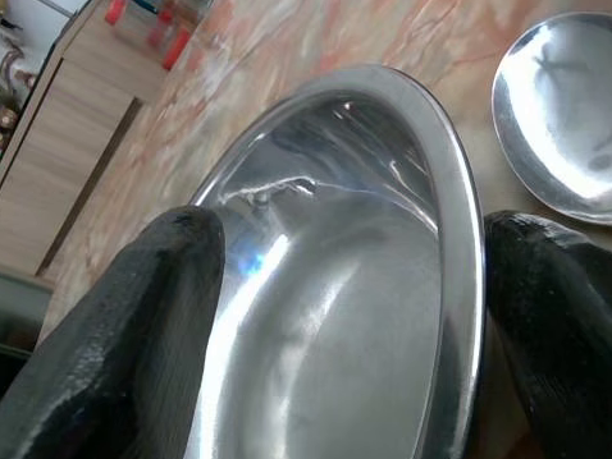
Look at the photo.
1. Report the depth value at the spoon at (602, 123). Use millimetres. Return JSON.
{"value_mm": 104}
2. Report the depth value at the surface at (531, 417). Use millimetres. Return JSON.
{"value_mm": 82}
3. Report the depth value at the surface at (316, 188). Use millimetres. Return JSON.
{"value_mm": 172}
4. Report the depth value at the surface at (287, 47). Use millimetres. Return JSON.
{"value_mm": 357}
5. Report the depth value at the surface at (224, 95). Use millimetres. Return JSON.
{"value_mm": 446}
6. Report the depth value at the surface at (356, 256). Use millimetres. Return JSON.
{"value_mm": 169}
